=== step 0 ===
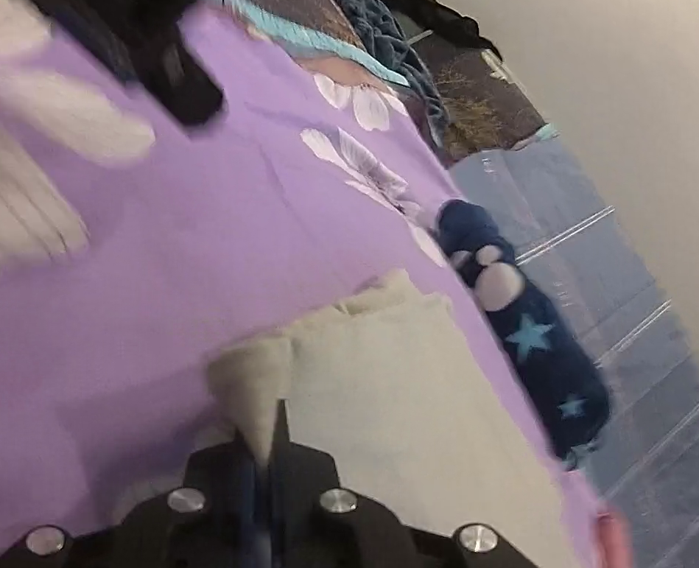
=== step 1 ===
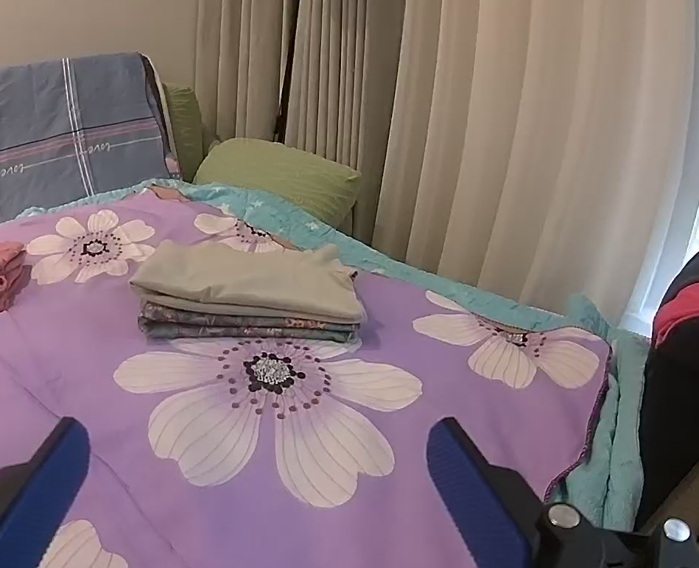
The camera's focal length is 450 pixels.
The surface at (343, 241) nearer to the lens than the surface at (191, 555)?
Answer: Nope
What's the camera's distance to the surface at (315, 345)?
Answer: ~16.2 in
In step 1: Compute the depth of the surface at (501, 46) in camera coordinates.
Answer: ~31.6 in
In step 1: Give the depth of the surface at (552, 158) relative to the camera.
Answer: ~30.6 in
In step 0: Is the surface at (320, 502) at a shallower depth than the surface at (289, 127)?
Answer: Yep
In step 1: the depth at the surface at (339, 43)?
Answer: ~40.5 in
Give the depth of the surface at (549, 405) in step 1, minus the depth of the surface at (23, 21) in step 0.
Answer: 7.9 in
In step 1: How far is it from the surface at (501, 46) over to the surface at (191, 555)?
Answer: ~37.9 in
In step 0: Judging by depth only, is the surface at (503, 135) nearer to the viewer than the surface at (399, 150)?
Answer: Nope
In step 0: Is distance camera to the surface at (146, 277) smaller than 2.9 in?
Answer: Nope
